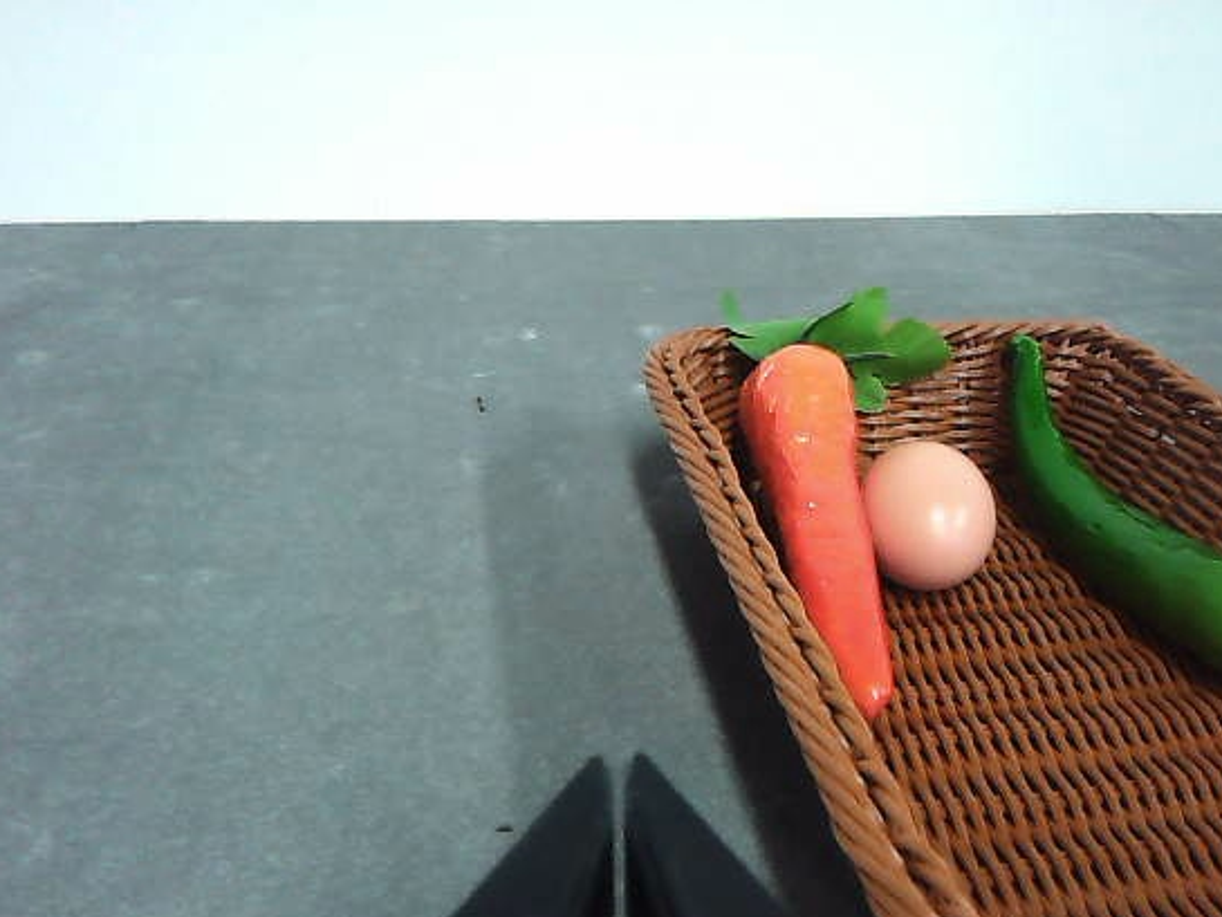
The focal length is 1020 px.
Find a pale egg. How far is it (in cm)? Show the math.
Pixel: (929, 503)
Opposite edges: (868, 515), (994, 515)
Size in pixels = 994 - 868 = 126 px
Physical size ≈ 4.0 cm
Depth = focal length · physical size / size in pixels = 1020 · 4.0 / 126 = 32.4 cm
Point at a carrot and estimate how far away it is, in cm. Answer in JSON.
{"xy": [794, 409], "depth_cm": 33.5}
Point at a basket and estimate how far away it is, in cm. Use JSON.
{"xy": [1075, 817], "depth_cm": 26.2}
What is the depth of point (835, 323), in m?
0.378
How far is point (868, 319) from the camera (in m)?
0.380
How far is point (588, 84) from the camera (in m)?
0.657
